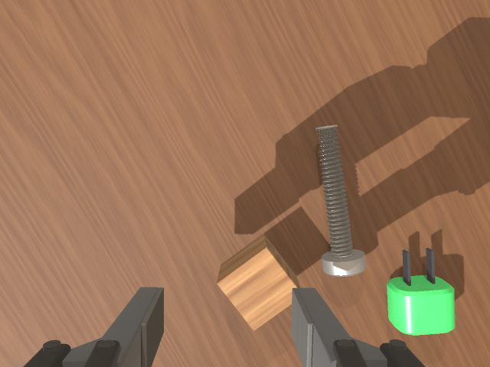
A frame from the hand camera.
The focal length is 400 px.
**Question:** The bolt at column 337, row 211 — left of the gripper or not? Return JSON.
**Answer:** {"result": false}

**Question:** How much should the hand move up or down, in its own frame, to line up with the bolt at column 337, row 211? Measure in centimetres. Return JSON. Positive means up.
**Answer:** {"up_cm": 4}

**Question:** Hey, is the hand aimed at point column 93, row 244 to within about 4 centimeters? Return JSON.
**Answer:** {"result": false}

**Question:** Operator question: is the cube at column 258, row 282 to the gripper's left in this view? Return JSON.
**Answer:** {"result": false}

**Question:** Fingertips: closer than 20 centimeters to the plug at column 420, row 300? Return JSON.
**Answer:** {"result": true}

**Question:** Given the wrist camera frame, should the end effector be moved up or down to point directly at point column 421, row 236? Return JSON.
**Answer:** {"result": "up"}

